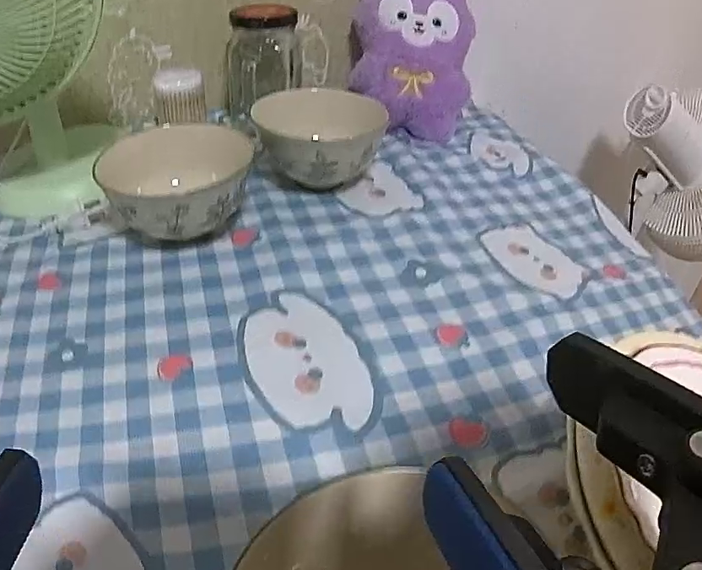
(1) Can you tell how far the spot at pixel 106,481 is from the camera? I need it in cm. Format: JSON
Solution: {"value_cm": 24.4}
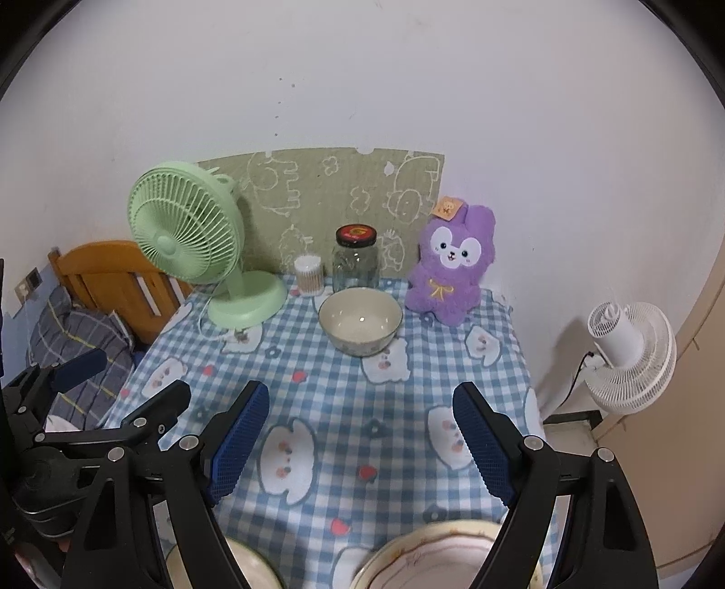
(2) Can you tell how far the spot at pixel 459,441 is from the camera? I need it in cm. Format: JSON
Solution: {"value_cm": 33.5}
